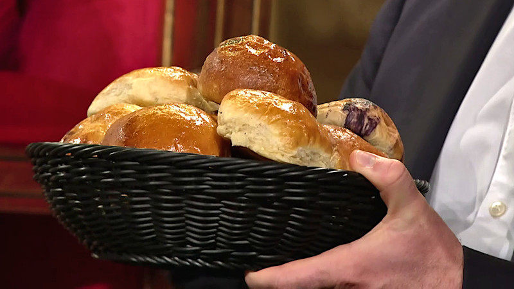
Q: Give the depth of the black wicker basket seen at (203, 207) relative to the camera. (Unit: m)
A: around 0.545 metres
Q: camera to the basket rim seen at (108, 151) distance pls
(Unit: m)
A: around 0.535 metres
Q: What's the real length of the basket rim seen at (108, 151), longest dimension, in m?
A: around 0.302 metres
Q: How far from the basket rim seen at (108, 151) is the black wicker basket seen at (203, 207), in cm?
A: around 7.8 centimetres
